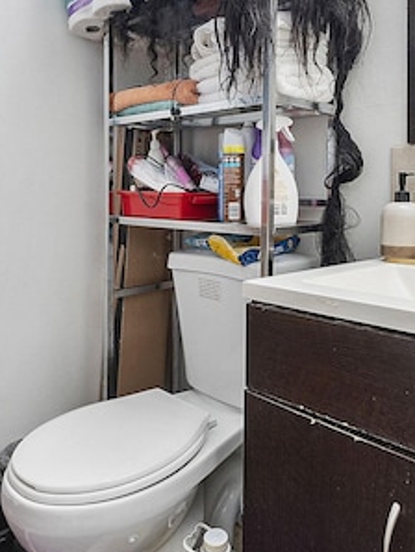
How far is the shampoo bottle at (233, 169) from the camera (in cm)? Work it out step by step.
Edges: (232, 128), (231, 222)
Real span ≈ 23.6 cm
Span in the image = √((232 - 231)² + (222 - 128)²) = 94 px
Focal length ≈ 510 px
Depth = focal length × real span / span in the image = 510 × 23.6 / 94 = 128.0 cm
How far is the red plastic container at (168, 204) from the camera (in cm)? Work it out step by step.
Edges: (119, 205), (217, 205)
Real span ≈ 26.6 cm
Span in the image = 217 - 119 = 98 px
Depth = focal length × real span / span in the image = 510 × 26.6 / 98 = 138.4 cm
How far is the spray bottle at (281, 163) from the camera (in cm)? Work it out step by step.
Edges: (276, 116), (276, 228)
Real span ≈ 26.7 cm
Span in the image = 228 - 116 = 112 px
Depth = focal length × real span / span in the image = 510 × 26.7 / 112 = 121.6 cm
